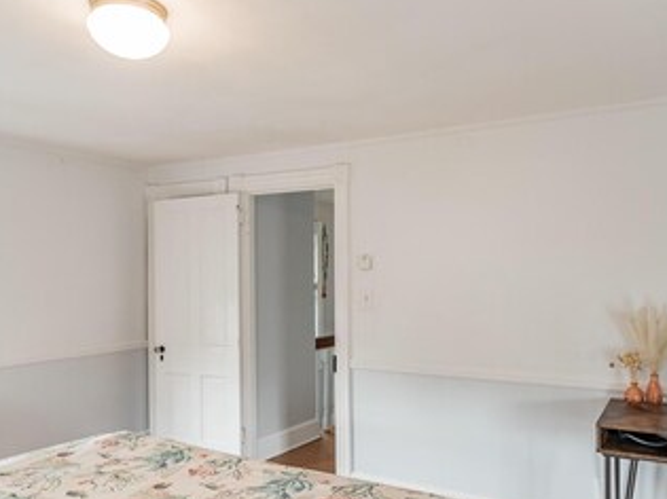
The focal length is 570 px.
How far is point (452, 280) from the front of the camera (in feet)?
10.7

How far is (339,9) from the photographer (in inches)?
74.9

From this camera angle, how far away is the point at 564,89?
2601 millimetres

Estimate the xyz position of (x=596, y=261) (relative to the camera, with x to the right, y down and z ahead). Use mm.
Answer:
(1365, 63, 2819)

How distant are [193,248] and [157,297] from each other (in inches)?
19.8

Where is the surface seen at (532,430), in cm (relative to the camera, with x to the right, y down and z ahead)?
(110, 99, 293)

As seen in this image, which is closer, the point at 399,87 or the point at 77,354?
the point at 399,87

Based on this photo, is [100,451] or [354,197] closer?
[100,451]

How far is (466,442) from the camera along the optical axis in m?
3.14

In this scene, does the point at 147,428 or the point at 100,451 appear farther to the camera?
the point at 147,428

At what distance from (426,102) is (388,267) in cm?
106

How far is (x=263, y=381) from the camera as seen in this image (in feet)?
14.3

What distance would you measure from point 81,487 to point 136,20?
1.53m

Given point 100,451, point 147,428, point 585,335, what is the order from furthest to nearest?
point 147,428, point 585,335, point 100,451

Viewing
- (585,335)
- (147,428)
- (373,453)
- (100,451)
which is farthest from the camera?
(147,428)

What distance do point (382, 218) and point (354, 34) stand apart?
1.56 m

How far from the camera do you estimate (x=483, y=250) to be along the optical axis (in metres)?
3.16

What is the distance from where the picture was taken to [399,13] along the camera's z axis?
75.4 inches

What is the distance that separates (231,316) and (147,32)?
2392mm

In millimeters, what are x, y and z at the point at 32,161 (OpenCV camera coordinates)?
(-1867, -532, 3833)

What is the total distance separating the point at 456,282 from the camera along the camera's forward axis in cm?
324

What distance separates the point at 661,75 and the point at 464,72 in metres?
0.85

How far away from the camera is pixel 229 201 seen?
403cm
